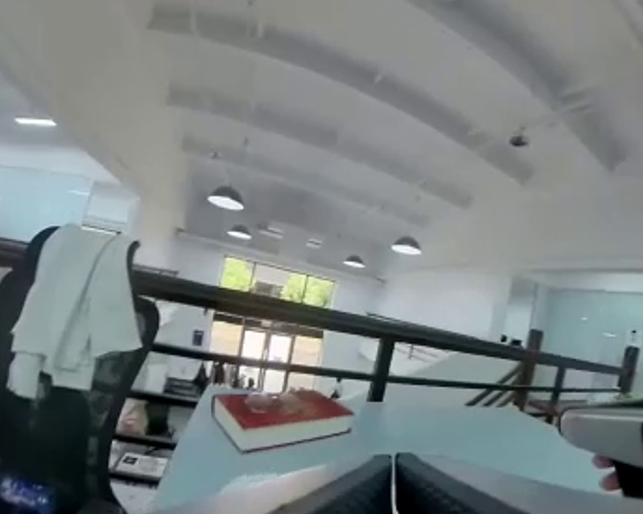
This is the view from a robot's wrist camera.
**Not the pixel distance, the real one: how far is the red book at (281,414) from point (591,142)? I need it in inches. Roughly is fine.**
164 inches

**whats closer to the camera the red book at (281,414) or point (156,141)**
The red book at (281,414)

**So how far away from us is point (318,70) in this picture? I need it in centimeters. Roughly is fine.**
324 centimeters

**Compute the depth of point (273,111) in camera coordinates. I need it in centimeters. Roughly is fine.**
444 centimeters

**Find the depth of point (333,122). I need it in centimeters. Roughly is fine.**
440 centimeters

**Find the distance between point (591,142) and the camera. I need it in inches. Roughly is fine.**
95 inches

